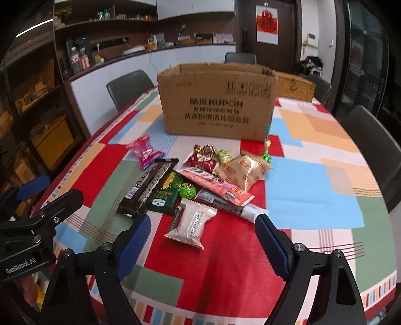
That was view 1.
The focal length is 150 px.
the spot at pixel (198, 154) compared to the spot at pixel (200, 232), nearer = The spot at pixel (200, 232).
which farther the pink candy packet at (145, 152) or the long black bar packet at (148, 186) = The pink candy packet.
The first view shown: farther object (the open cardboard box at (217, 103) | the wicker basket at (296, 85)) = The wicker basket.
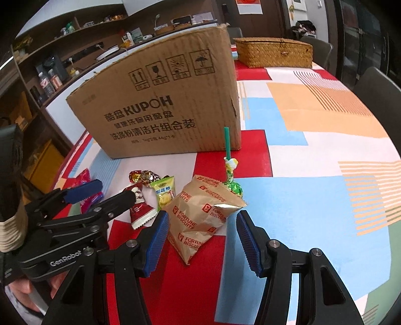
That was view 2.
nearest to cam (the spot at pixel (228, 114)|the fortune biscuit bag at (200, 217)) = The fortune biscuit bag at (200, 217).
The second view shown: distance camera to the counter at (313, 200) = 13 cm.
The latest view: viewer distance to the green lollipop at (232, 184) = 14 cm.
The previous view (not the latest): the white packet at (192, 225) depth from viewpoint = 18 cm.
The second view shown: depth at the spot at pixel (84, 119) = 17 cm.
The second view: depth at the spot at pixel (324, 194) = 13 cm.
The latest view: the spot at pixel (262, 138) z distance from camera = 20 cm.
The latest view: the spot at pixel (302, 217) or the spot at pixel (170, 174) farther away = The spot at pixel (170, 174).
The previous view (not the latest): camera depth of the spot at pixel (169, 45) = 159 cm.
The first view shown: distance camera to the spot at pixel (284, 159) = 28 cm.
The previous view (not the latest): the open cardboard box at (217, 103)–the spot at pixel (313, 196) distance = 25 cm.
